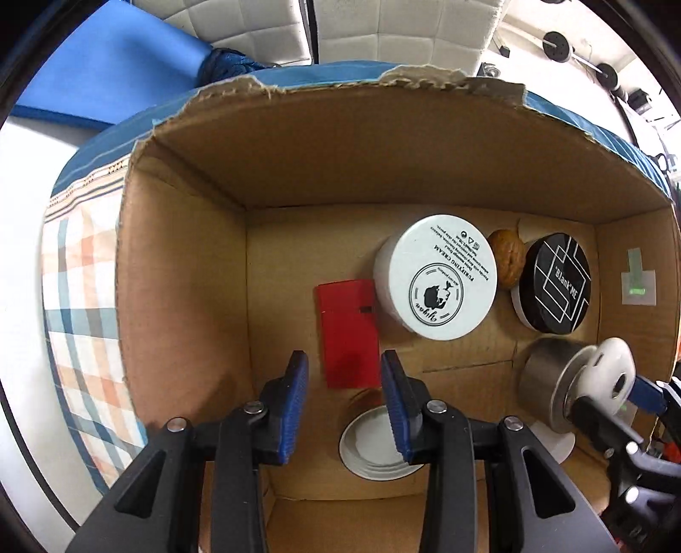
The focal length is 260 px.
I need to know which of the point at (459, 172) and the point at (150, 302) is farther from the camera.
the point at (459, 172)
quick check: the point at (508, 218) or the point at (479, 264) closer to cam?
the point at (479, 264)
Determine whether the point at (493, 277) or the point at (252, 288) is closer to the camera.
the point at (493, 277)
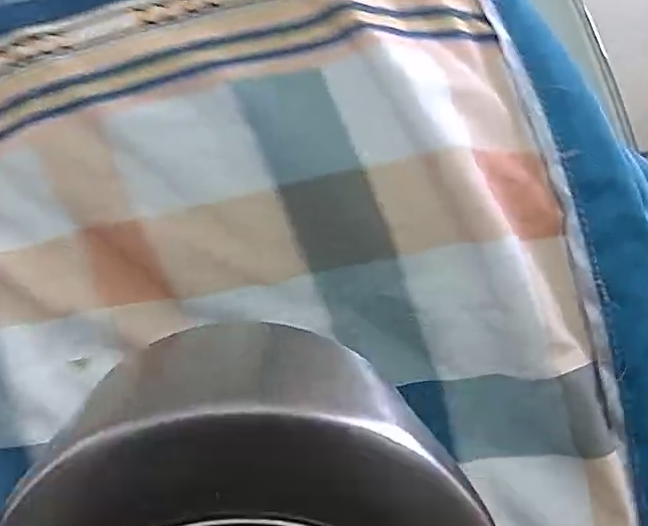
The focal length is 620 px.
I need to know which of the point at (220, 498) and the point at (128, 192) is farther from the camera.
the point at (128, 192)
